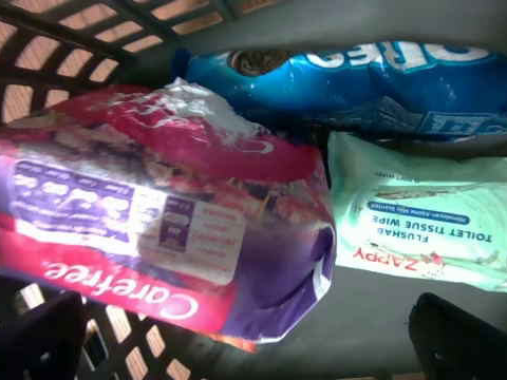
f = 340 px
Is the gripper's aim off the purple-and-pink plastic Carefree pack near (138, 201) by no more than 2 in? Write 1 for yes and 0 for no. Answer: 1
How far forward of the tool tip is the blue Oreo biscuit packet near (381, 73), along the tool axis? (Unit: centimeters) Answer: about 9 cm
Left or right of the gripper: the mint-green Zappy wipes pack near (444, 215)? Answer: right
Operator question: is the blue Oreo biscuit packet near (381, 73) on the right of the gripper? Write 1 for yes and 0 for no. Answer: 1
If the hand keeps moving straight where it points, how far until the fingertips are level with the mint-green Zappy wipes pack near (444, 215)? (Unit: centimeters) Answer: about 8 cm
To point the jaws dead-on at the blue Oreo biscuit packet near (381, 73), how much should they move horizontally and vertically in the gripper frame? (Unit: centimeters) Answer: 6 cm to the right, then 5 cm up
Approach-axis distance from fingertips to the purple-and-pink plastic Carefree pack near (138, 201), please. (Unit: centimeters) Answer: about 2 cm
